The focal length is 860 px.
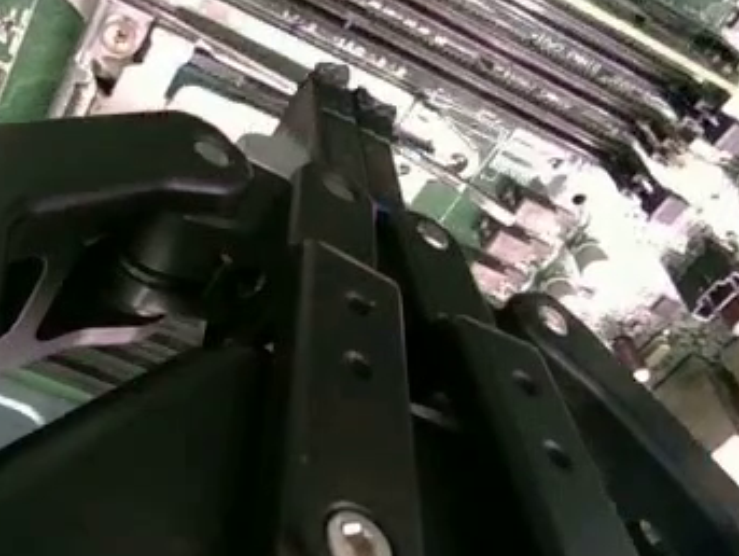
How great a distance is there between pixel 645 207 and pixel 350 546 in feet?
0.553

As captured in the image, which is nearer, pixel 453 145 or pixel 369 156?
pixel 369 156

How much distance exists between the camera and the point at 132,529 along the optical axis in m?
0.065

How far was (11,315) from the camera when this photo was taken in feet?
0.294

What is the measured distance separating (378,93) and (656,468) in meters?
0.109

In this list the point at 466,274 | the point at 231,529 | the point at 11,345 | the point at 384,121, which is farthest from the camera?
the point at 384,121

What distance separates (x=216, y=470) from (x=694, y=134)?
162mm

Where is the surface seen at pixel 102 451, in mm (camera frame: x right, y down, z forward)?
(-22, 14, 69)

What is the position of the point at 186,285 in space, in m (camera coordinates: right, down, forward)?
(-0.023, 0.001, 0.107)

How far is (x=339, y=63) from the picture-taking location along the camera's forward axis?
0.600ft

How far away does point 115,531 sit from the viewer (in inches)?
2.51

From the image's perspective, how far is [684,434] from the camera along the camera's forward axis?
0.112 meters

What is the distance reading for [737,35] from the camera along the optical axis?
18.8 cm

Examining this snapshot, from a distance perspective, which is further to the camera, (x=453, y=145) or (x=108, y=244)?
(x=453, y=145)

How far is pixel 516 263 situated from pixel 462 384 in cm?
13.1

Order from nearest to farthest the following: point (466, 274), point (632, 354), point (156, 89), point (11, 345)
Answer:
point (11, 345), point (466, 274), point (156, 89), point (632, 354)

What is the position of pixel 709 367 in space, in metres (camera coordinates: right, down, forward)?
(0.092, 0.024, 0.248)

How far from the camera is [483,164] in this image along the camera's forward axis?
0.204 m

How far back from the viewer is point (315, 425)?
0.073 m

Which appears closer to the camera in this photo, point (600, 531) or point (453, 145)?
point (600, 531)

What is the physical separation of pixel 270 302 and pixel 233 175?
0.77 inches

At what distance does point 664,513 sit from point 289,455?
0.173ft

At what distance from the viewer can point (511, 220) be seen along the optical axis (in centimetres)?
21.5
